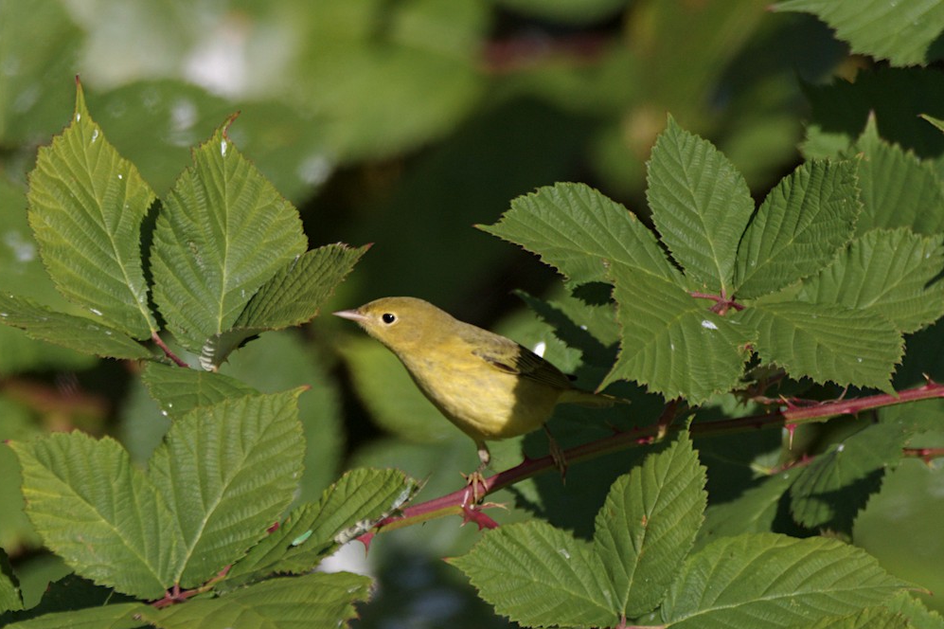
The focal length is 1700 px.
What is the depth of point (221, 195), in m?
0.463
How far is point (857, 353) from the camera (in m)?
0.445
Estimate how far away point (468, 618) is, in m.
0.759
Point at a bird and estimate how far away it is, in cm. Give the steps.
Location: (472, 374)
Opposite edges: (334, 313), (607, 405)
Apparent size = √((607 - 334)² + (405 - 313)²) = 288 px
Physical size ≈ 11.0 cm
Distance = focal length · physical size / apparent size = 1700 · 11.0 / 288 = 64.9 cm
